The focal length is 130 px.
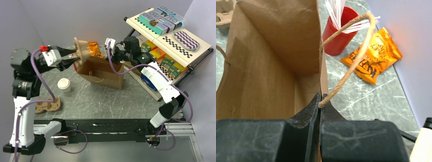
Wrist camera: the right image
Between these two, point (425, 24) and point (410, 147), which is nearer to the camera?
point (425, 24)

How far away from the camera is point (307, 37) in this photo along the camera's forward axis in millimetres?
252

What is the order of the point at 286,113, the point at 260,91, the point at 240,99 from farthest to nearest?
the point at 286,113, the point at 260,91, the point at 240,99

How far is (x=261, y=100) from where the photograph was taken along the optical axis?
0.759 feet

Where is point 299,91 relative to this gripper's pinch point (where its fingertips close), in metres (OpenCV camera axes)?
(-0.076, 0.015, 0.253)

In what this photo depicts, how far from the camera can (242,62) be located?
0.640ft

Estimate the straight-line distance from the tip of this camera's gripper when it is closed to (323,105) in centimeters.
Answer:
4.5

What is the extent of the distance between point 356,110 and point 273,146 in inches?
19.86

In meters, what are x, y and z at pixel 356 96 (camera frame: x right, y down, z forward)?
(0.116, 0.065, 0.522)

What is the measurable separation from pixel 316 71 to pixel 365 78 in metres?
0.22

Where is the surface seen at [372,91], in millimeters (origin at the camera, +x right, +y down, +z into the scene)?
(191, 44, 547)

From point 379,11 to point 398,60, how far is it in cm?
25.2

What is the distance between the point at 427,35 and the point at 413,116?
33.2 cm

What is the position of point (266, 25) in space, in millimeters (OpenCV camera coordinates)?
(-100, -92, 220)

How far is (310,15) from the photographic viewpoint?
0.21 m

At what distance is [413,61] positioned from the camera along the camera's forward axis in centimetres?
52.8

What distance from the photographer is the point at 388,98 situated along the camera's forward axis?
55.5 centimetres

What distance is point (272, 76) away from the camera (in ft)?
0.90

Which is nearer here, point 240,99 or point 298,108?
point 240,99

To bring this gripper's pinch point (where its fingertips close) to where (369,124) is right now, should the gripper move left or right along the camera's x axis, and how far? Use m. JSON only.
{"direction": "right", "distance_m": 0.016}

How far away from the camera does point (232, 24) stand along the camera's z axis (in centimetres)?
18.4

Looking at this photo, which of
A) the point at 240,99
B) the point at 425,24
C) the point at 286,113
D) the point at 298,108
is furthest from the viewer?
the point at 425,24

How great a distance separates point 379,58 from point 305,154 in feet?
1.83

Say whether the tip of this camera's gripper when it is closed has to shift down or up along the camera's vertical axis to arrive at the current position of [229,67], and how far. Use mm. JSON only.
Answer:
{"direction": "up", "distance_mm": 35}

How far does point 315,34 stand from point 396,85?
0.48 metres

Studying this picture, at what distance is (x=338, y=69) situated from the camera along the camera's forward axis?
53.5 centimetres
